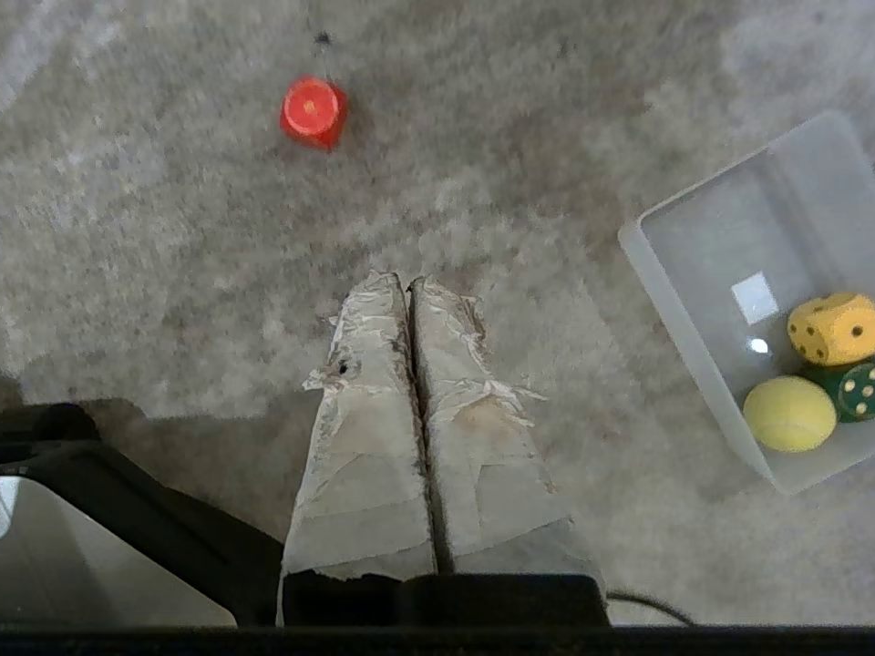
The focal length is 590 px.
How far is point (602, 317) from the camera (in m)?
0.556
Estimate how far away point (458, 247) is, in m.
0.561
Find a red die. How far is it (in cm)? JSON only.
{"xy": [313, 111], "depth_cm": 51.3}
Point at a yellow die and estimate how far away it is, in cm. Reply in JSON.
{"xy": [836, 328], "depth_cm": 48.9}
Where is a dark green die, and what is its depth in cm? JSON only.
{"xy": [860, 388], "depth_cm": 49.3}
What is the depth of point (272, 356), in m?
0.585
